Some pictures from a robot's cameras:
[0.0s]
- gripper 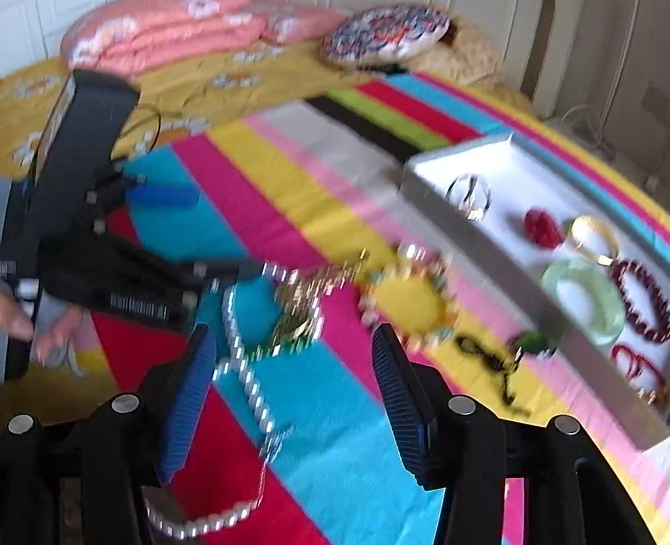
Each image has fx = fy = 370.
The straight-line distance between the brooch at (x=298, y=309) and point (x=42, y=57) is 218 cm.
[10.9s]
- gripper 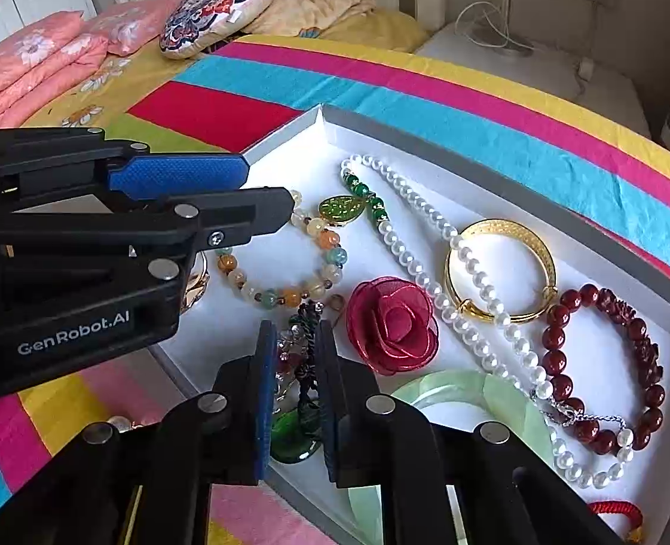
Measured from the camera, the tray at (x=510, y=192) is 17 cm away.
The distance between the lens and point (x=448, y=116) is 26 cm.
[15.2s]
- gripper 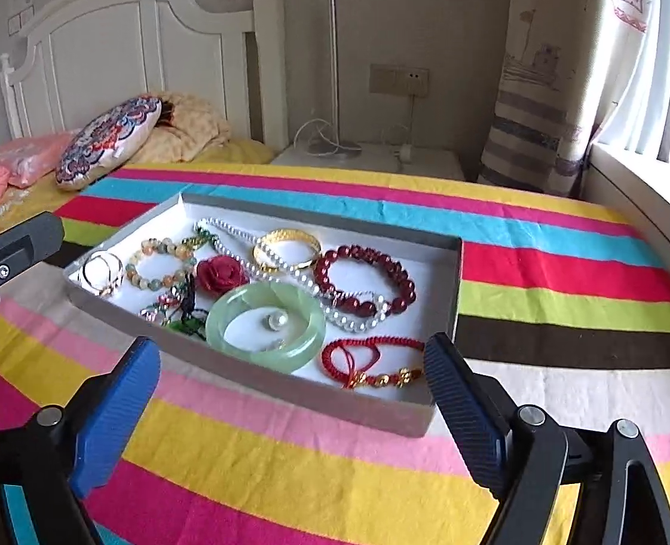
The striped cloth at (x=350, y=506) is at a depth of 15 cm.
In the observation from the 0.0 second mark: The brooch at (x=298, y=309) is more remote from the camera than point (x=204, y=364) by 12 cm.
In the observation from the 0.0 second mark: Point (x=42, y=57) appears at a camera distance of 125 cm.
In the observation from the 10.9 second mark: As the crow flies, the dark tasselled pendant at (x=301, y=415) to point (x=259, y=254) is 9 cm.
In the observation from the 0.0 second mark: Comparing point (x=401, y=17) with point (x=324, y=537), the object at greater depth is point (x=401, y=17).
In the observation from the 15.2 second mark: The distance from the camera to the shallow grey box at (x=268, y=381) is 19 cm.
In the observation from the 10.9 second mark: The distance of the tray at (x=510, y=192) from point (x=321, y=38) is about 72 cm.
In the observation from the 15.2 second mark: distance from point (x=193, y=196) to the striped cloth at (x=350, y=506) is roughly 33 cm
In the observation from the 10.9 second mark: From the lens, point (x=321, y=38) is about 70 cm away.
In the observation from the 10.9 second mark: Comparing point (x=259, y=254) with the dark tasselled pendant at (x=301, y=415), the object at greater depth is point (x=259, y=254).
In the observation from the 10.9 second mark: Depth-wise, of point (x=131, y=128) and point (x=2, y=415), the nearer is point (x=2, y=415).
